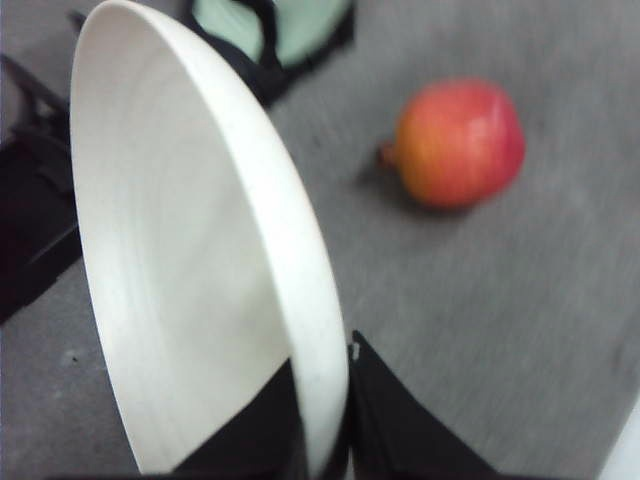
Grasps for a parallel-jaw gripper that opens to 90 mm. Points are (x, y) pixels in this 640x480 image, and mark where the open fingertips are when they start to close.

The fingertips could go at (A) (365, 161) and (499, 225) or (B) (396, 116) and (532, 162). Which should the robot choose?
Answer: B

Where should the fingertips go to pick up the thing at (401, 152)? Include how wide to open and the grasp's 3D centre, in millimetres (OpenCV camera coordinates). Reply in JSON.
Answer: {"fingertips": [[387, 134], [531, 164]], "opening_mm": 90, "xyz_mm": [78, -56, 285]}

